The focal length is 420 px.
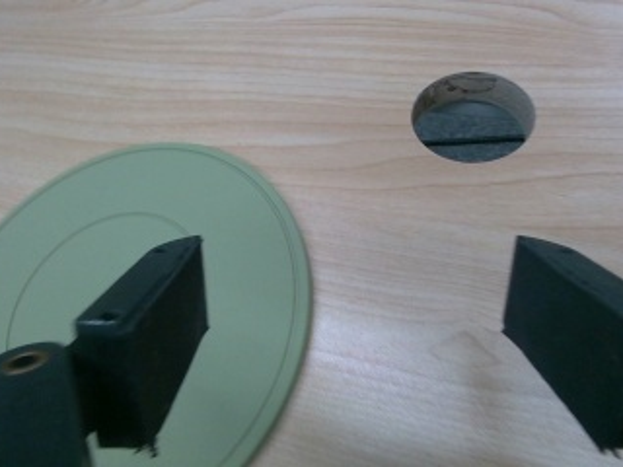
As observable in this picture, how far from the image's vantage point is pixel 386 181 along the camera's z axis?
171mm

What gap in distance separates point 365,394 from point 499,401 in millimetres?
41

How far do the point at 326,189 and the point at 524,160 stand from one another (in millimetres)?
79

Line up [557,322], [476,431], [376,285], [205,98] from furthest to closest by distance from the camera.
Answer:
1. [205,98]
2. [376,285]
3. [476,431]
4. [557,322]

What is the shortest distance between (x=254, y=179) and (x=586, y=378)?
141 mm

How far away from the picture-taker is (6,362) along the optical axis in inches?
2.48

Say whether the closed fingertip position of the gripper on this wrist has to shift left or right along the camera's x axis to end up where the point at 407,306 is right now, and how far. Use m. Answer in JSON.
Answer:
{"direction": "right", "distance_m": 0.022}

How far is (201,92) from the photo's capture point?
0.22 metres

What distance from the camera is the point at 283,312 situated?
15.4 centimetres

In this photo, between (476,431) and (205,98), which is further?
(205,98)

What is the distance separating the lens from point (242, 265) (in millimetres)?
167

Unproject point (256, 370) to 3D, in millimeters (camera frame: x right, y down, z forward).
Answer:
(-19, 48, 147)

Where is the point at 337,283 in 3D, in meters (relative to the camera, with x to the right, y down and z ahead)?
(0.010, 0.018, 0.156)

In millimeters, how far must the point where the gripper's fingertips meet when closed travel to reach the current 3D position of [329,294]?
44

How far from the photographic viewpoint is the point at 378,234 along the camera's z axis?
16.1cm

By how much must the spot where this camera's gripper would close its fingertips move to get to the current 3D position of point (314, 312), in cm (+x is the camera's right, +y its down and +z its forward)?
(-1.0, 2.0, 4.0)

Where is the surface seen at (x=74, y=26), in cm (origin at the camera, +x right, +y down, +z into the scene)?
(-15.0, -13.2, 27.0)

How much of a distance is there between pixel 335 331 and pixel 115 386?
9.1 cm

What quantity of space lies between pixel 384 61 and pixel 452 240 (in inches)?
3.93

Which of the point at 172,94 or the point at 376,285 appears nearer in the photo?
the point at 376,285

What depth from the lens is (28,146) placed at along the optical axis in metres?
0.23

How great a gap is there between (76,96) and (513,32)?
0.23 metres

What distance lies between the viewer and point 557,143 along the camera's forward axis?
0.16 m

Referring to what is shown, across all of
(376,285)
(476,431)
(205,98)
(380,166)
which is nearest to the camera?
(476,431)

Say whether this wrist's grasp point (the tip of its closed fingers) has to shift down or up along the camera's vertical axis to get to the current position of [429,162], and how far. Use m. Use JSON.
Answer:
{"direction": "up", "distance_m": 0.037}

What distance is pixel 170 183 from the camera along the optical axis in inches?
7.60
